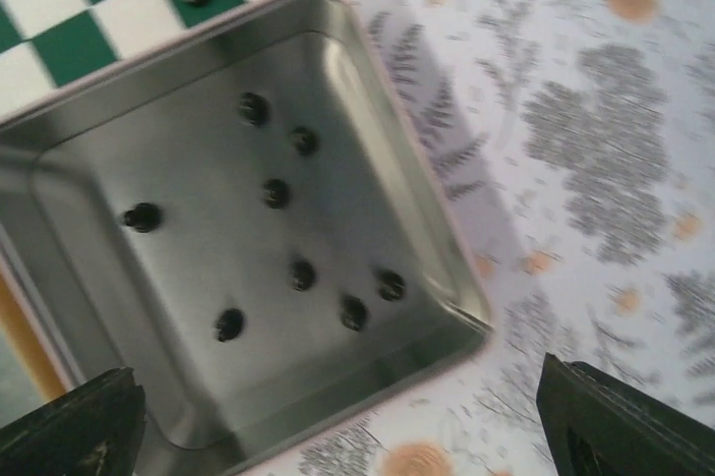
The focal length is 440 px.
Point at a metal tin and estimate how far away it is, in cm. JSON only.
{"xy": [272, 232], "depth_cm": 23.8}
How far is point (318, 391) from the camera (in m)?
0.243
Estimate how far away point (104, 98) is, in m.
0.202
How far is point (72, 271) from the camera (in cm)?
23.0
